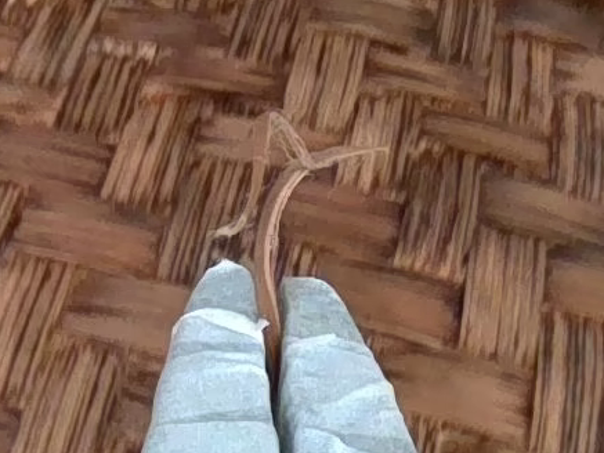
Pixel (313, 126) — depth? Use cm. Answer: approx. 17.8 cm
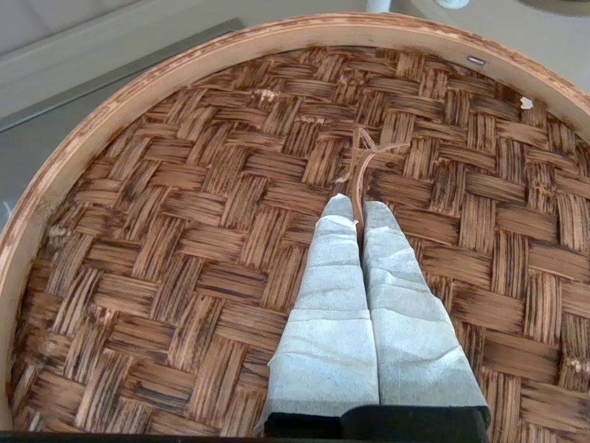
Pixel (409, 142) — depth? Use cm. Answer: approx. 17.4 cm
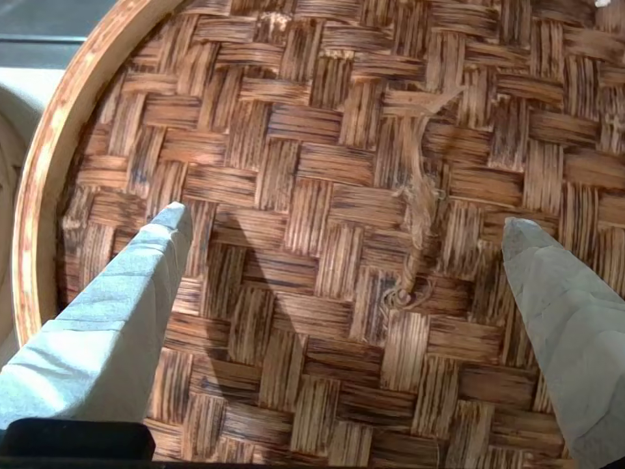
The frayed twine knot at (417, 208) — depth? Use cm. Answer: approx. 14.0 cm
